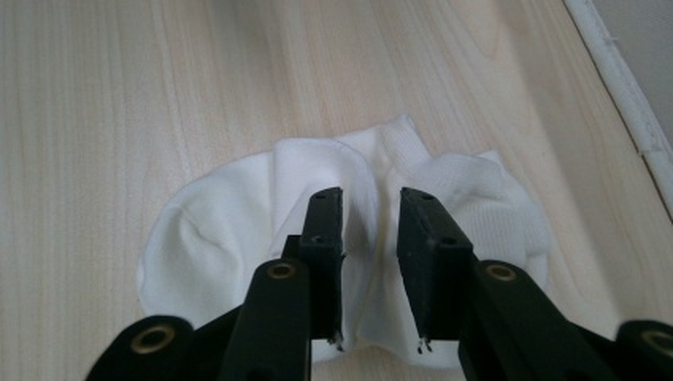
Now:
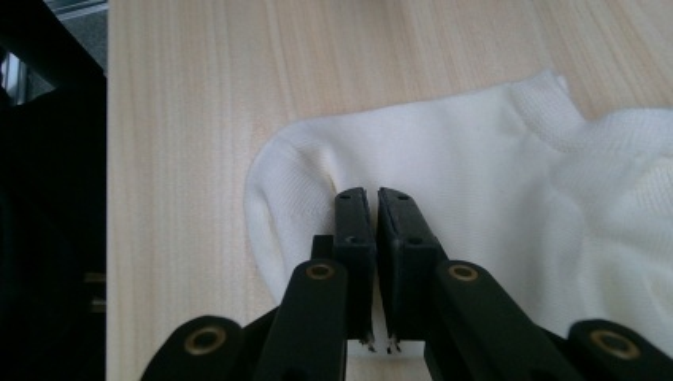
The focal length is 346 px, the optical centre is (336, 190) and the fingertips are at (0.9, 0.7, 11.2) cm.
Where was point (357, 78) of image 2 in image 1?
[244, 122]
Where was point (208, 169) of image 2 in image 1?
[102, 208]
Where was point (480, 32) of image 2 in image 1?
[349, 83]
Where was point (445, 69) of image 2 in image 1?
[319, 114]
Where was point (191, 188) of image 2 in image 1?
[83, 227]
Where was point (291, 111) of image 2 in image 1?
[183, 151]
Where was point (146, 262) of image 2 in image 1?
[34, 303]
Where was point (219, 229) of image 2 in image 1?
[112, 266]
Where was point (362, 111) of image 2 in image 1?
[247, 155]
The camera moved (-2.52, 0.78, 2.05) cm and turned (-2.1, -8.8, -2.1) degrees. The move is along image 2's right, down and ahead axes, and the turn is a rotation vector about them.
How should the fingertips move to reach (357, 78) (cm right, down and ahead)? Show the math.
Same point in image 1: (244, 122)
Lens distortion: small
With the camera's turn undone = (244, 122) rotated by (2.1, 8.8, 2.1) degrees = (301, 108)
Shift in x = 301 - 357 = -56 px
Pixels from centre = 301 - 336 = -35 px
Depth = (focal length * move right - pixels from centre * move ahead) / shift = (346 * (-2.52) - (-35) * 2.05) / (-56) = (-871.92 - (-71.75)) / (-56) = -800.17 / (-56) = 14.3 cm
Right of the camera = (x - centre x) * depth / focal length = (357 - 336) * 14.3 / 346 = 0.9 cm
Down from the camera = (y - centre y) * depth / focal length = (78 - 190) * 14.3 / 346 = -4.6 cm
From the fingertips = (right, down, depth) - fingertips = (0.9, -4.6, 14.3) - (0.9, 0.7, 11.2) = (0.0, -5.3, 3.1) cm
Is that point where the fingertips would close? no
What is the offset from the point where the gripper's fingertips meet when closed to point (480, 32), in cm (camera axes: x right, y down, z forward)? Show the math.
Same point in image 1: (349, 83)
Lens distortion: small
With the camera's turn undone = (349, 83) rotated by (2.1, 8.8, 2.1) degrees = (408, 68)
Shift in x = 408 - 480 = -72 px
Pixels from centre = 408 - 336 = 72 px
Depth = (focal length * move right - pixels from centre * move ahead) / shift = (346 * (-2.52) - 72 * 2.05) / (-72) = (-871.92 - 147.6) / (-72) = -1019.52 / (-72) = 14.2 cm
Right of the camera = (x - centre x) * depth / focal length = (480 - 336) * 14.2 / 346 = 5.9 cm
Down from the camera = (y - centre y) * depth / focal length = (32 - 190) * 14.2 / 346 = -6.5 cm
From the fingertips = (right, down, depth) - fingertips = (5.9, -6.5, 14.2) - (0.9, 0.7, 11.2) = (5.0, -7.2, 3.0) cm
Is that point where the fingertips would close? no
